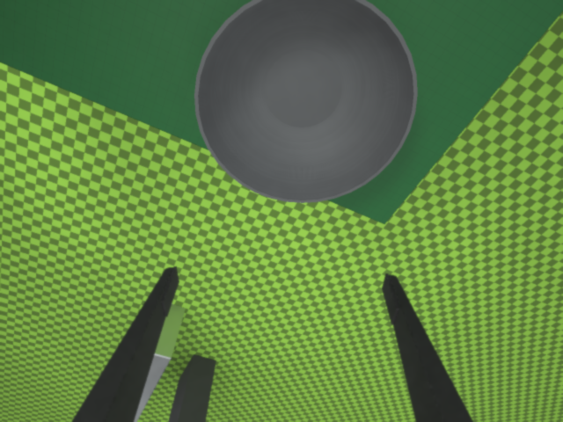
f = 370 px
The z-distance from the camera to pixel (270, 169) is 14.8in.
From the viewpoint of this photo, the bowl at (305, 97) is 14.1in away.
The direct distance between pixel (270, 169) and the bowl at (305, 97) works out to 3.1in.
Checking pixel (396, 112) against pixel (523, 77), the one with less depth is pixel (396, 112).
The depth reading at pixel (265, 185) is 14.4in.
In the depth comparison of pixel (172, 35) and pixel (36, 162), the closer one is pixel (172, 35).
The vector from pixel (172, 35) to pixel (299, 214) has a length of 38.1in.
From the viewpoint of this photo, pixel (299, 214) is 50.0in away.
